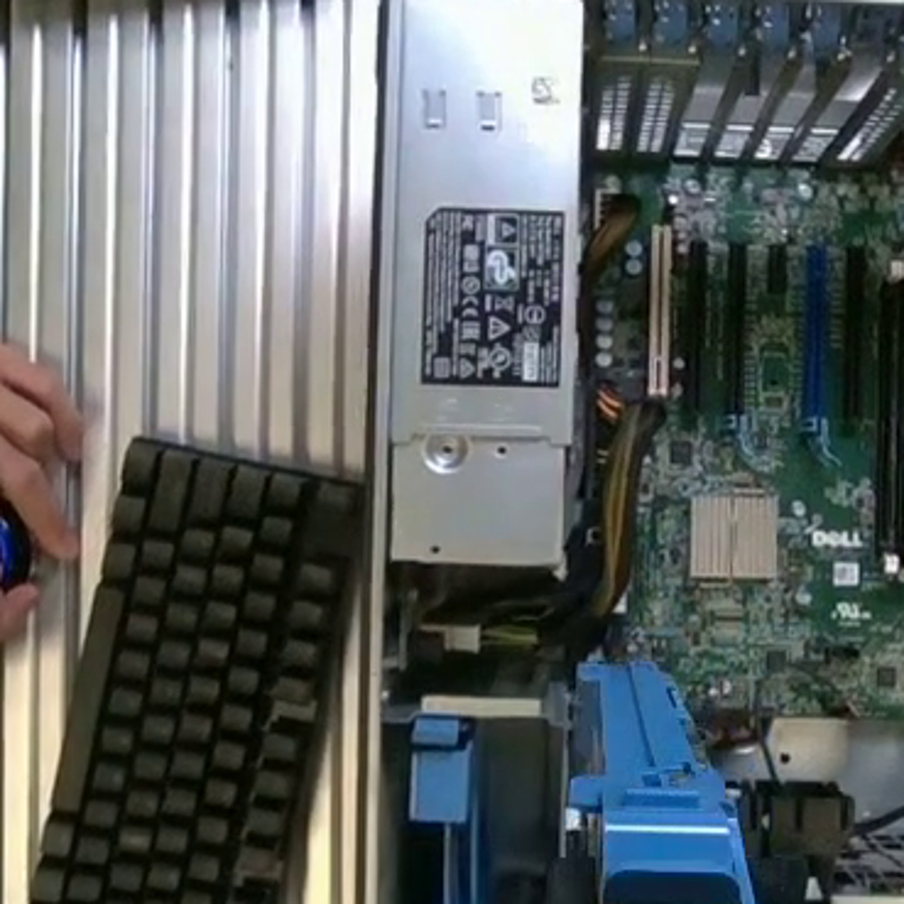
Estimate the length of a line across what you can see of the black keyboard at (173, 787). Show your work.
Real size ≈ 12.1 cm
Edges: (59, 762), (301, 815)
Size in pixels = √((301 − 59)² + (815 − 762)²) = 248 px
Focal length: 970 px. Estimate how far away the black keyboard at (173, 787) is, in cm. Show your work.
Distance from the camera = focal length × real size ÷ size in pixels = 970 × 12.1 ÷ 248 = 47.3 cm
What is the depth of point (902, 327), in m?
0.498
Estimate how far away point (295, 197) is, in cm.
50.8
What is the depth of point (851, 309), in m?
0.496
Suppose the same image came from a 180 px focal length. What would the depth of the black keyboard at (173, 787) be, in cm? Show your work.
Distance from the camera = focal length × real size ÷ size in pixels = 180 × 12.1 ÷ 248 = 8.8 cm
